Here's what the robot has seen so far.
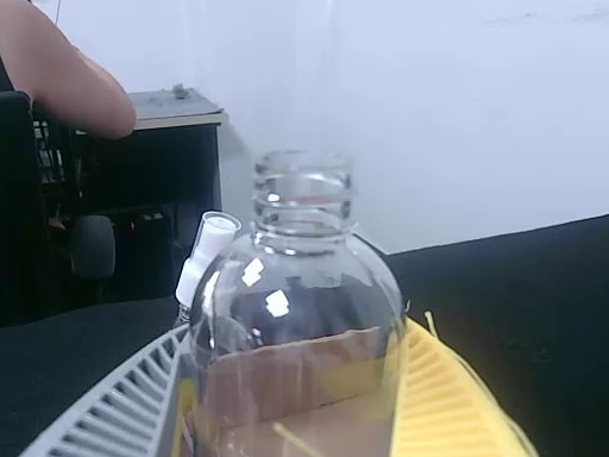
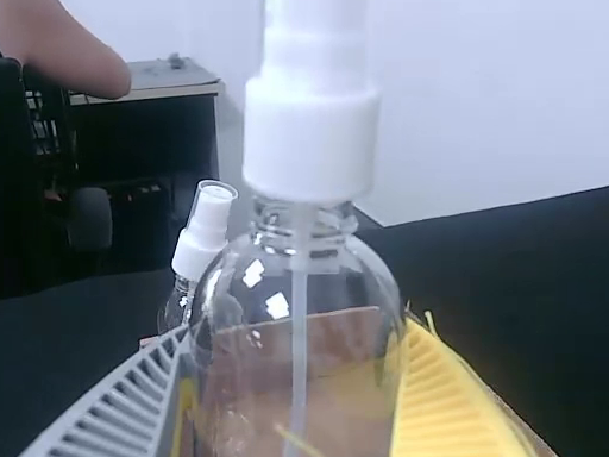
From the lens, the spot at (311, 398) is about 0.10 meters away.
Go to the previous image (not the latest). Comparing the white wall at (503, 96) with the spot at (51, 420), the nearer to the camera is the spot at (51, 420).
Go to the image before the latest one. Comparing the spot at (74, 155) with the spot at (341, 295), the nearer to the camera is the spot at (341, 295).
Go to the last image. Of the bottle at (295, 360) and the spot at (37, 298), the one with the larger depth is the spot at (37, 298).
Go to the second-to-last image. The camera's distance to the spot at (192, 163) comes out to 1.78 meters.
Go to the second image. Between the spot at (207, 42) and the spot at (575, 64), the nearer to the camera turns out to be the spot at (575, 64).
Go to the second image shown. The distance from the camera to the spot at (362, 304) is 0.10 meters.
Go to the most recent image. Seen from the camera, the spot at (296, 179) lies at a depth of 0.09 meters.
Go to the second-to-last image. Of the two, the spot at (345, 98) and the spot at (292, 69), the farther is the spot at (292, 69).
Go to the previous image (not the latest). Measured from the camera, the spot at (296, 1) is 1.57 meters away.
